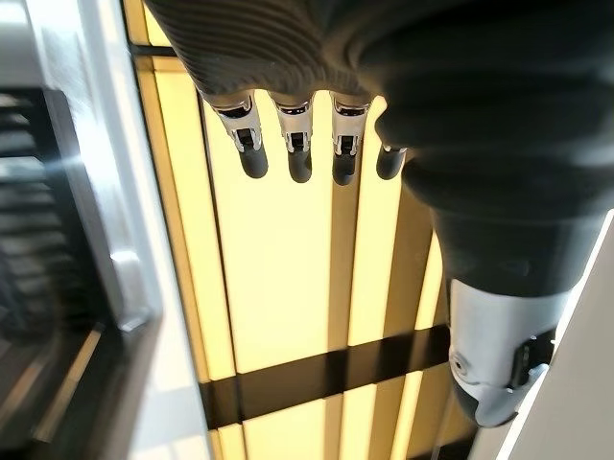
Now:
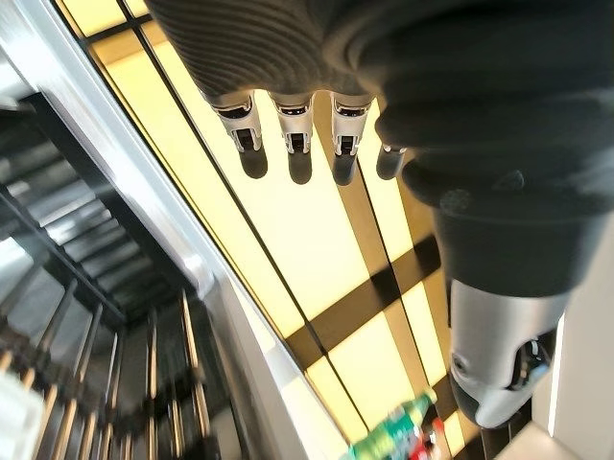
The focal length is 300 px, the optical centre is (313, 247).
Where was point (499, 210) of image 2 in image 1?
on the gripper
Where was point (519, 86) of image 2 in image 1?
on the gripper
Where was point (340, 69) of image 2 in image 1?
on the gripper
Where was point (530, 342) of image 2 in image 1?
on the gripper
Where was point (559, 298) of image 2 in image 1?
on the gripper
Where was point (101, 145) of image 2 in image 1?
[90, 144]
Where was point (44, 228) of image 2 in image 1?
out of view
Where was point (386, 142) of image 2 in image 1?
on the gripper
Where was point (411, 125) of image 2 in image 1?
on the gripper
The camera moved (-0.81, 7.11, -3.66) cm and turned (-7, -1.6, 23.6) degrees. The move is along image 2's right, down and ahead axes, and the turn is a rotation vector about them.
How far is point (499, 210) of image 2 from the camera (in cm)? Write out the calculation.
Same point in image 1: it moves with the camera, so can't triangulate
Estimated depth ≈ 5.9 cm
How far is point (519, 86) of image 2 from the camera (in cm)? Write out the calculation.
Same point in image 1: it moves with the camera, so can't triangulate
Estimated depth ≈ 4.8 cm
